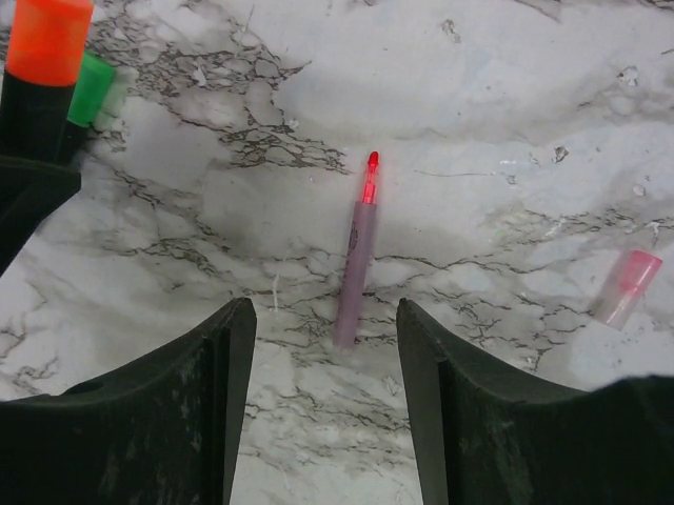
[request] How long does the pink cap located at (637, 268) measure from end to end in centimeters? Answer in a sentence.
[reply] It measures roughly 4.0 centimetres.
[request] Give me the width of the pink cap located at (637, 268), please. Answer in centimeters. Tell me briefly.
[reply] Approximately 1.6 centimetres.
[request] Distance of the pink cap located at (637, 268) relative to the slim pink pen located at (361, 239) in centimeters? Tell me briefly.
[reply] ~13.7 centimetres
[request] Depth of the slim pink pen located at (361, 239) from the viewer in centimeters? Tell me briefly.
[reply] Depth: 20.7 centimetres.
